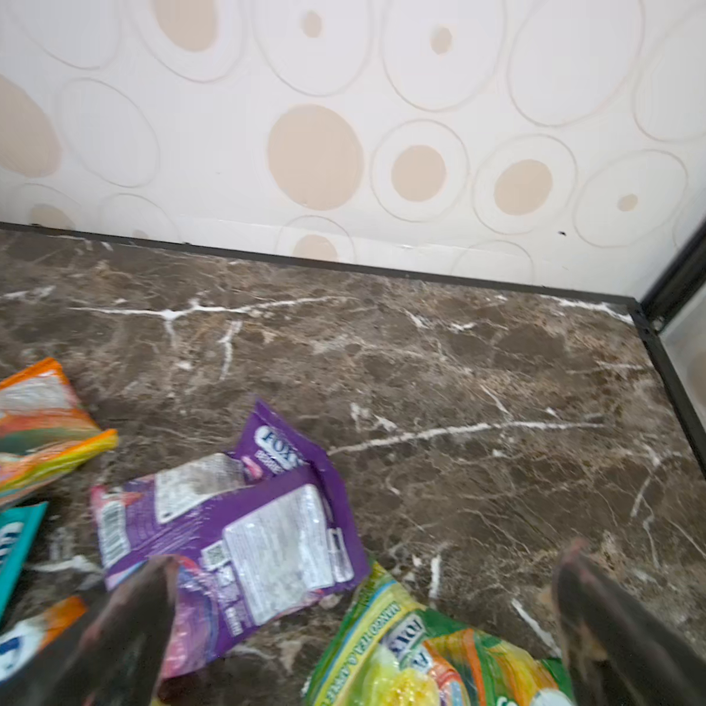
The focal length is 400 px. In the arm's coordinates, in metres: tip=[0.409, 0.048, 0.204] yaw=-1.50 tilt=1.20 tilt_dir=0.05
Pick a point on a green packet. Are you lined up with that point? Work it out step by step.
Green packet: pixel (405, 655)
Where the gripper would land if lowered straight down: (343, 665)
Offset right in the image ~ 0.033 m
Offset up in the image ~ 0.005 m
Image right, in the arm's axes = (cos(yaw), sin(yaw)) = (cos(-1.50), sin(-1.50)) = (0.071, -0.997)
Image up, in the arm's axes = (-sin(yaw), cos(yaw)) = (0.997, 0.071)
Move = offset right * image right + offset up * image up = 0.033 * (0.071, -0.997) + 0.005 * (0.997, 0.071) = (0.007, -0.033) m
New position = tip + move = (0.409, 0.048) + (0.007, -0.033) = (0.416, 0.015) m
Distance to move = sqrt(0.007**2 + (-0.033)**2) = 0.034 m
Lined up (within 0.02 m)? 0.034 >= 0.02, so no
